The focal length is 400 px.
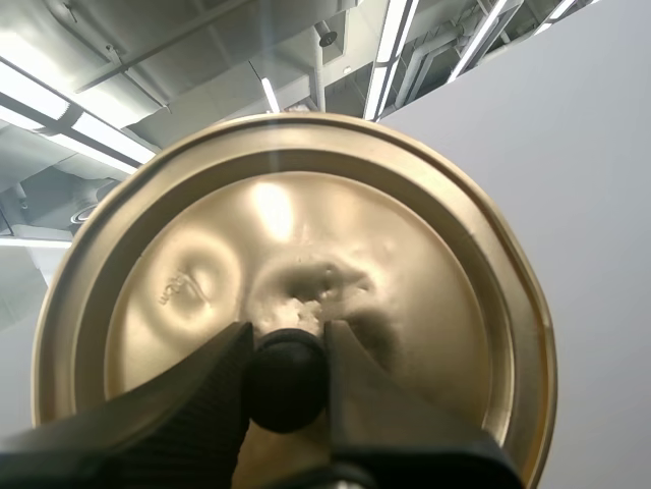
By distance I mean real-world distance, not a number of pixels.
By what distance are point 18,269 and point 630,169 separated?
9.040 feet

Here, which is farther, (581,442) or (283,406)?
(581,442)

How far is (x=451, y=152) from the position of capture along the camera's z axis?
15.61 inches

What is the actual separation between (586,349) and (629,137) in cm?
21.5

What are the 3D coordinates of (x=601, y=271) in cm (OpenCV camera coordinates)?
(26.4, 3.2, 38.2)

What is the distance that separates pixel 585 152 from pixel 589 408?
9.71 inches

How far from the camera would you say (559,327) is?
1.247 feet

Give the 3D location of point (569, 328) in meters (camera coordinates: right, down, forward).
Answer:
(0.229, 0.087, 0.378)

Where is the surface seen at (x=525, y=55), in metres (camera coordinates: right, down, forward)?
(0.202, -0.190, 0.408)

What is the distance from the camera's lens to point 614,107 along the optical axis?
39.7cm

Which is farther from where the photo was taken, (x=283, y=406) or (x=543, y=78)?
(x=543, y=78)

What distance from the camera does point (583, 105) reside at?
0.399 metres

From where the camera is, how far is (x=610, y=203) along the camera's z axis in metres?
0.388

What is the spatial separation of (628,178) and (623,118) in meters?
0.062

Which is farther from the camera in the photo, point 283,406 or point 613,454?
point 613,454

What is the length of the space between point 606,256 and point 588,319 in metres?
0.064

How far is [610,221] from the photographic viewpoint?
1.268 ft

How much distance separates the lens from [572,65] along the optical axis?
0.405m

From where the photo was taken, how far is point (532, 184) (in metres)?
0.393

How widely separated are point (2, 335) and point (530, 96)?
56.2 centimetres

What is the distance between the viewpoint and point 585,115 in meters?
0.398
